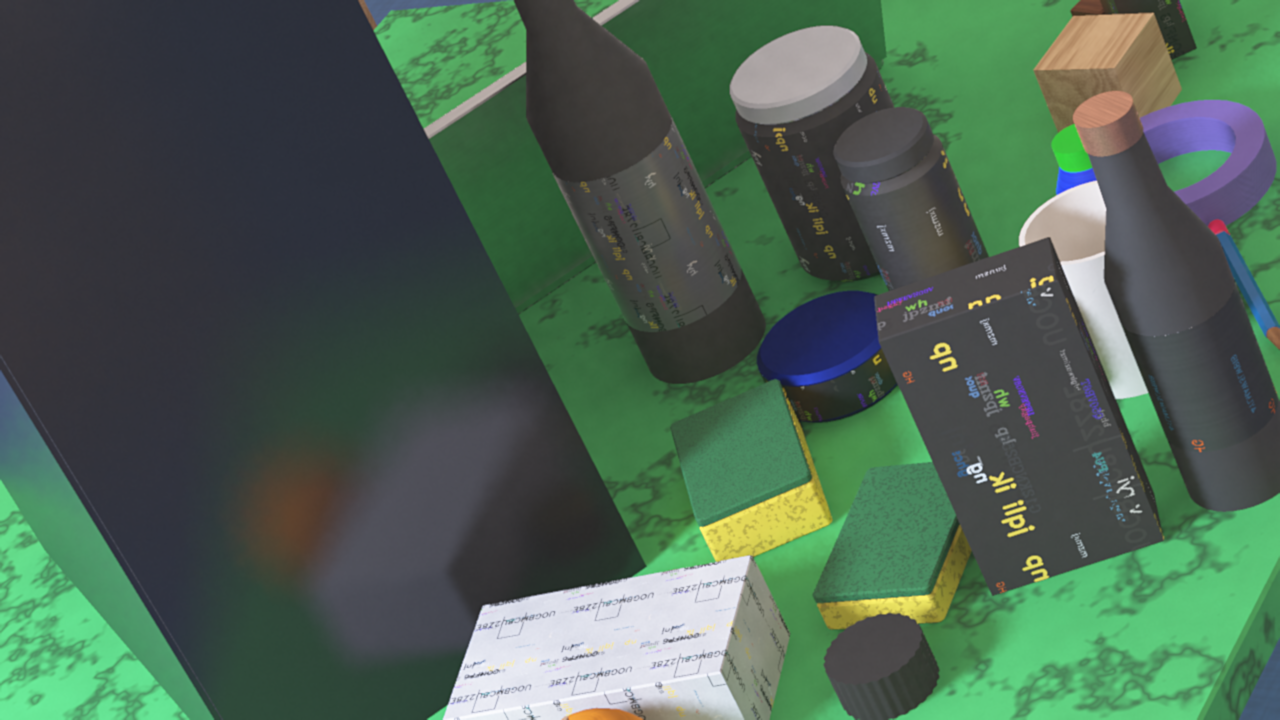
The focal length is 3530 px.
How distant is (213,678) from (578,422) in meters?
0.340

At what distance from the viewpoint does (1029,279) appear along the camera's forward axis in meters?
1.719

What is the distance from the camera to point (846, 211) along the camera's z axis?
2075 mm

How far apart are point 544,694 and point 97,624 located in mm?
437

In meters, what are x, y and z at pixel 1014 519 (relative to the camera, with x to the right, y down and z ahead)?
(0.189, 0.081, 1.788)

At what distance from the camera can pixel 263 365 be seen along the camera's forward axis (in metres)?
1.807

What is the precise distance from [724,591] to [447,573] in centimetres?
17.1

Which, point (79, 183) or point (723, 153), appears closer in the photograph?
point (79, 183)

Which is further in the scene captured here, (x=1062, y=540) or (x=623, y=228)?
(x=623, y=228)

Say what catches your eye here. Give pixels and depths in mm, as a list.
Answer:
- sponge (894,550): 1836 mm
- cap (881,667): 1761 mm

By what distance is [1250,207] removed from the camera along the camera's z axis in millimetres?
2006

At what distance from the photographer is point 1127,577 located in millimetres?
1784

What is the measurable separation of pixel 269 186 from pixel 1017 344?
1.254ft

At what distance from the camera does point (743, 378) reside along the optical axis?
2.073 meters

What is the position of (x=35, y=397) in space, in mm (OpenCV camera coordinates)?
(-300, 19, 1754)

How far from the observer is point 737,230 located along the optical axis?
7.260 ft

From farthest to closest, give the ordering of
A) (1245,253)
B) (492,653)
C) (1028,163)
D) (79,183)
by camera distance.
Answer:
(1028,163) > (1245,253) > (492,653) > (79,183)

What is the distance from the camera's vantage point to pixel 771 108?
2045 millimetres
